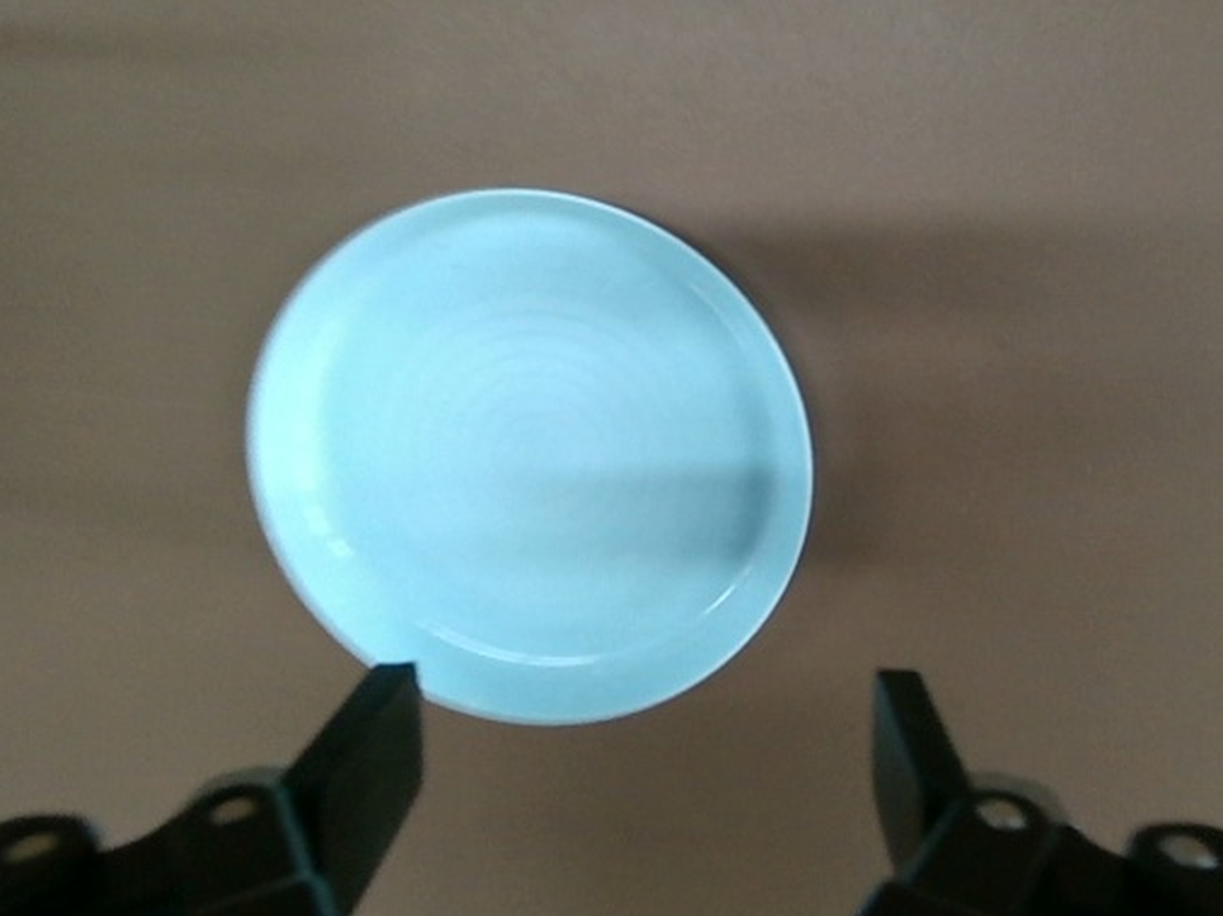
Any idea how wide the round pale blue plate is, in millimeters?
191 millimeters
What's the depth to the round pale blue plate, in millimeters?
319 millimeters
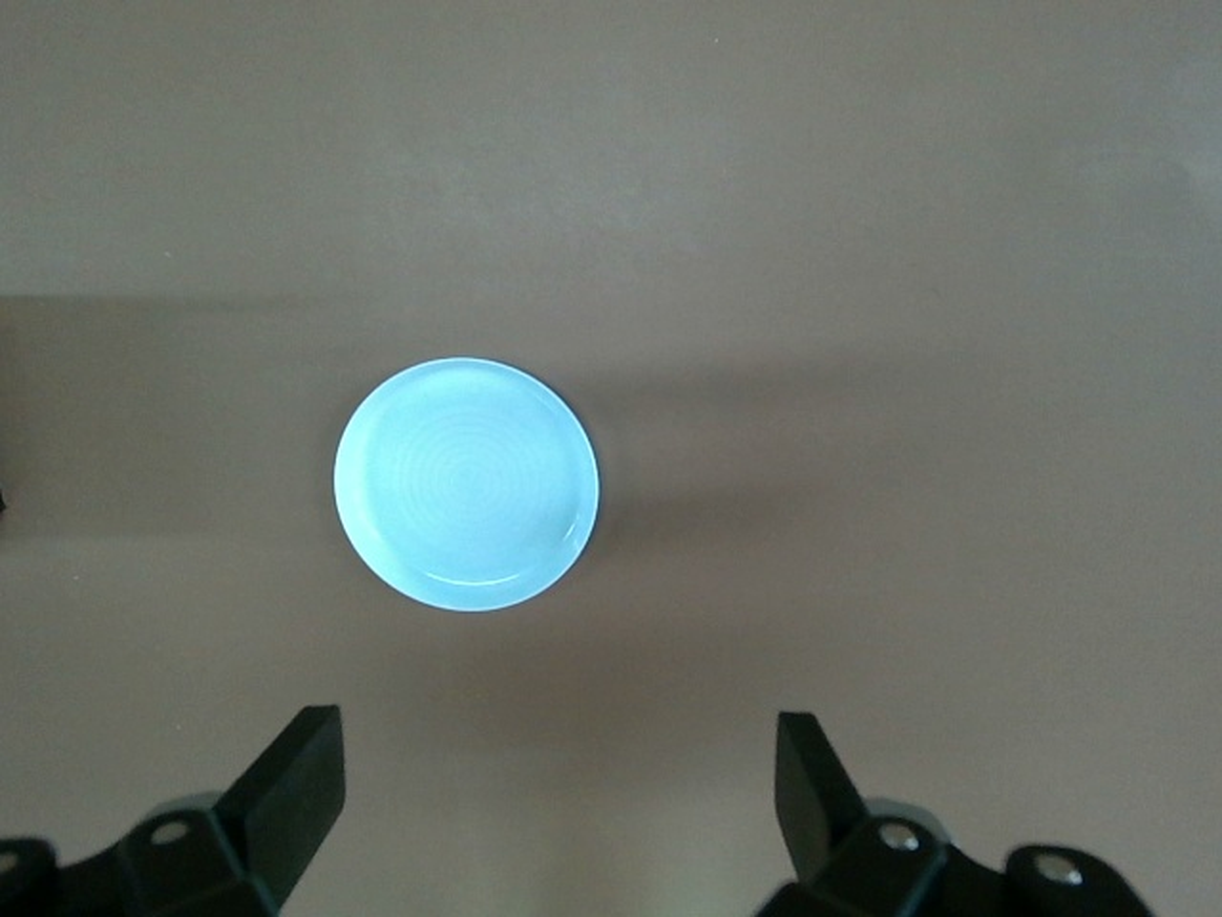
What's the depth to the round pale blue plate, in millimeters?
531 millimeters
